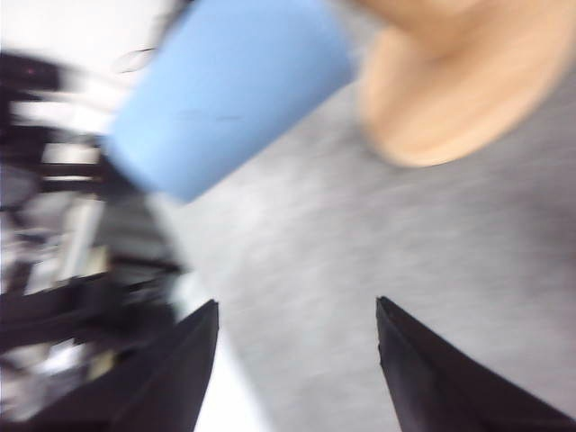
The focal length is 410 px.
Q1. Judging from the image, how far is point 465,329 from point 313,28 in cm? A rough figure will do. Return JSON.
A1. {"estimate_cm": 16}

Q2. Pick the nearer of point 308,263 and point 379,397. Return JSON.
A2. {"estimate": "point 379,397"}

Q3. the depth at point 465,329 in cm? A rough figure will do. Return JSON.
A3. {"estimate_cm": 20}

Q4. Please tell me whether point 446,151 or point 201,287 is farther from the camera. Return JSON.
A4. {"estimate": "point 201,287"}

